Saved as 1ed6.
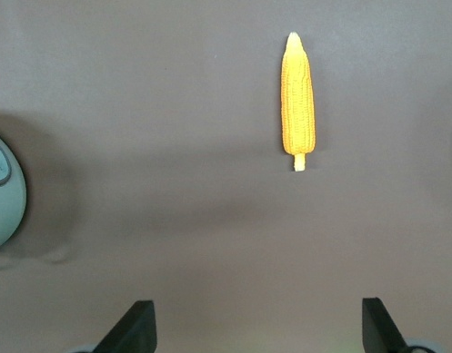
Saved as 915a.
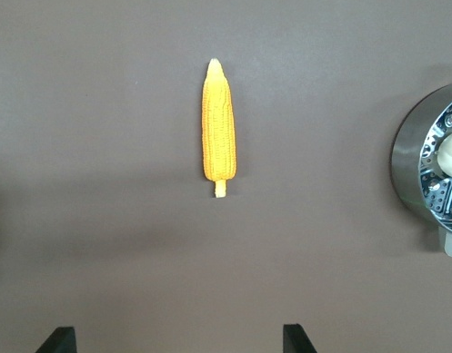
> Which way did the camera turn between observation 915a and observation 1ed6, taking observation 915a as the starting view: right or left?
left
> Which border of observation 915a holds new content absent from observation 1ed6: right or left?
right
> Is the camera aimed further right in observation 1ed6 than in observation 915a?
no
